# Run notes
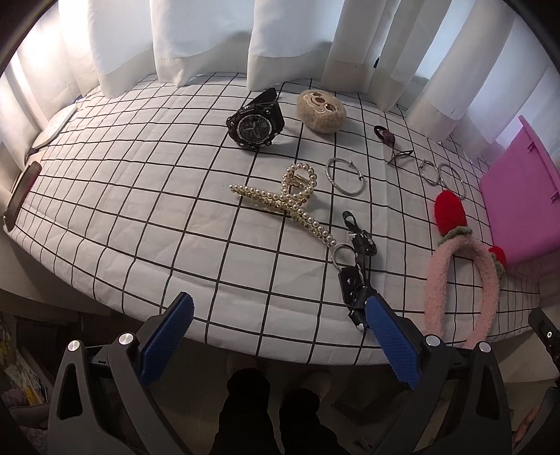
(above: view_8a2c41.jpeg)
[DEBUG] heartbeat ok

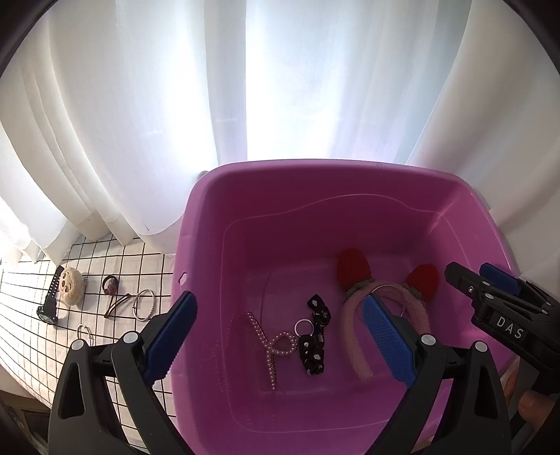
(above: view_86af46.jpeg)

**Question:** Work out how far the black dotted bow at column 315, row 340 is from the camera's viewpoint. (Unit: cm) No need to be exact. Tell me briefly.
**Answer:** I'd say 27 cm.

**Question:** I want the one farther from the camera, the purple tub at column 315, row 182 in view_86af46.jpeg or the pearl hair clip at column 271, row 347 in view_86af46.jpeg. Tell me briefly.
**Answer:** The pearl hair clip is farther.

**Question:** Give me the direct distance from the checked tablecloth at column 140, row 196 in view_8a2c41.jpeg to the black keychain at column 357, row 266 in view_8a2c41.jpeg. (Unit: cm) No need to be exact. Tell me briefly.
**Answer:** ~25 cm

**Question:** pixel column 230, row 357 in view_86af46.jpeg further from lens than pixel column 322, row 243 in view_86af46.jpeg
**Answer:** no

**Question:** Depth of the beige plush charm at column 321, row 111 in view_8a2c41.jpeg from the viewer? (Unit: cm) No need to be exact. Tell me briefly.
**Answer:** Roughly 24 cm from the viewpoint.

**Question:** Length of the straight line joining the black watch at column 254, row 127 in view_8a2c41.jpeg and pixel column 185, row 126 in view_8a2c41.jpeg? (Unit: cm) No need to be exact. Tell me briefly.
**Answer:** ~12 cm

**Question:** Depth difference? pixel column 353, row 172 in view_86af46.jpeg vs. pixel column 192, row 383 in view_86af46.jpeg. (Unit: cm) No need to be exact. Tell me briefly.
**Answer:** Depth difference is 11 cm.

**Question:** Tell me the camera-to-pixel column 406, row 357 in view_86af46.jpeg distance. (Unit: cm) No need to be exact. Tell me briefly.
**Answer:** About 6 cm.

